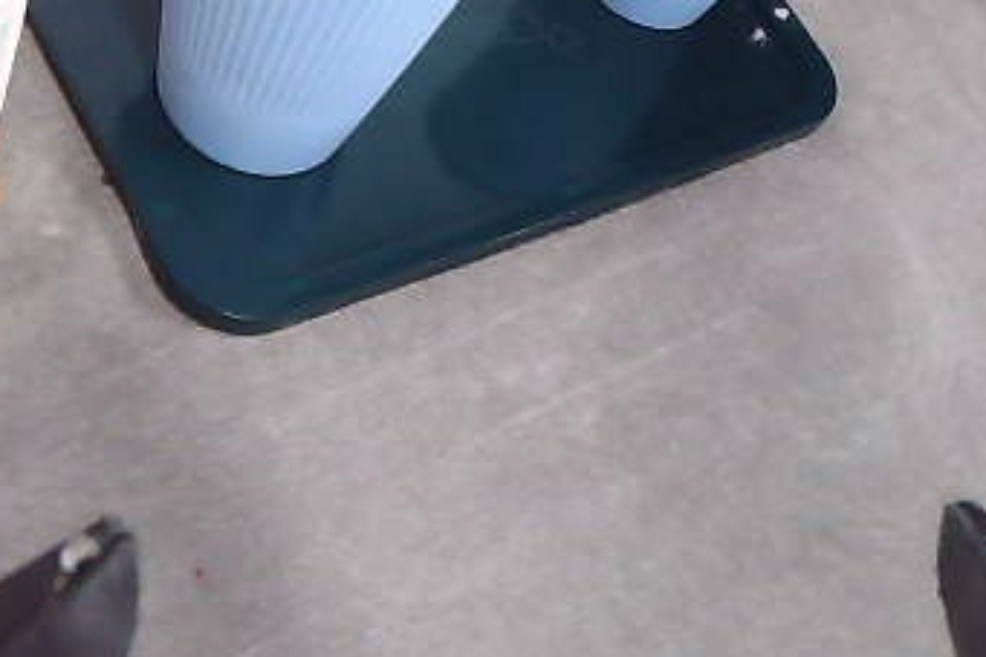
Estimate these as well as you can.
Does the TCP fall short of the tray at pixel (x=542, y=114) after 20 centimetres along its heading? yes
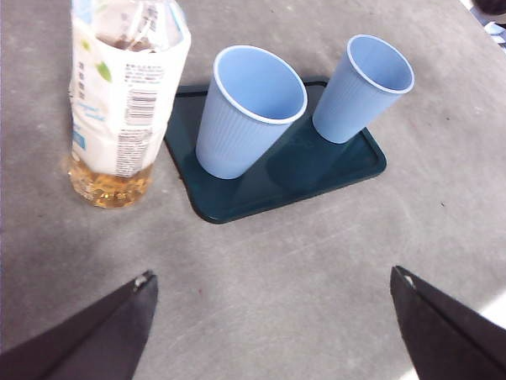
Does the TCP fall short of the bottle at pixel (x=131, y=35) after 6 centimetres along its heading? yes
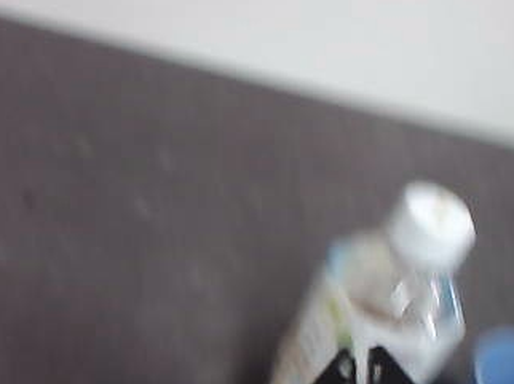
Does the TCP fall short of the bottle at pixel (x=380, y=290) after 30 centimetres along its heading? no
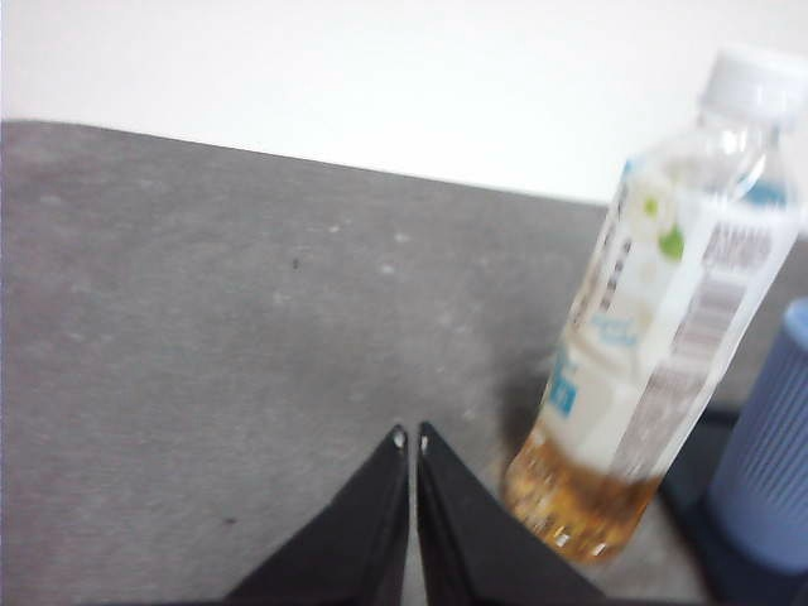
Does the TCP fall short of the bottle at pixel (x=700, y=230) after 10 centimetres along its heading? no
